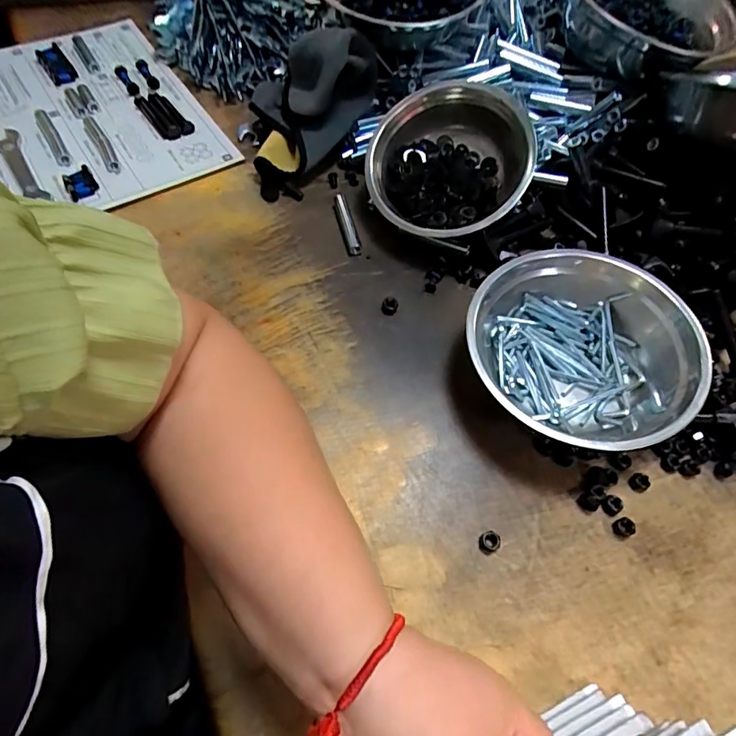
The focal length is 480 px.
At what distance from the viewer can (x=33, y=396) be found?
18.6cm

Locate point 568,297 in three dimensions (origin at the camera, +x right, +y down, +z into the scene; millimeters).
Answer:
(216, -75, 515)

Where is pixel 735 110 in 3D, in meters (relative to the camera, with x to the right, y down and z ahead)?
(0.399, -0.279, 0.518)

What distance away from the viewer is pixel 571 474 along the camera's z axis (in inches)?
17.91

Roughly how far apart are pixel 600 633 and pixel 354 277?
1.365 ft

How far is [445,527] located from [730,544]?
0.866 ft

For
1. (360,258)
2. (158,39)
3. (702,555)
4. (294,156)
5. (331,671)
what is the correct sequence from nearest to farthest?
(331,671) < (702,555) < (360,258) < (294,156) < (158,39)

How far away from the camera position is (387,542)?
1.373ft

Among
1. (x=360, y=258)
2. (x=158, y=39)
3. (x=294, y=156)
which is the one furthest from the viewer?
(x=158, y=39)

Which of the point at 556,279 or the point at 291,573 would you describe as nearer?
the point at 291,573

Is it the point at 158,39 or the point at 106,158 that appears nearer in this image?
the point at 106,158

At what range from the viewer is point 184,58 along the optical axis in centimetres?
69.4

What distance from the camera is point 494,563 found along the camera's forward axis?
1.359ft

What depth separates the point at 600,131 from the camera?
0.592m

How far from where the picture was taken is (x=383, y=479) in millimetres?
441

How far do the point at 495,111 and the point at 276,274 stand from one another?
1.063 ft

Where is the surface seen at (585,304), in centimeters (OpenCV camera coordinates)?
(23.4, -6.9, 51.5)

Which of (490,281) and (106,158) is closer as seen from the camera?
(490,281)

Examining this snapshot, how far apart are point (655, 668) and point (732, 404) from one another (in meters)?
0.268

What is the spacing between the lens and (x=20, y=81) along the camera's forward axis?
0.661m

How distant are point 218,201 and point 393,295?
258 mm

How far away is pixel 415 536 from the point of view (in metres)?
0.420

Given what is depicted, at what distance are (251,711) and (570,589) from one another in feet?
0.897
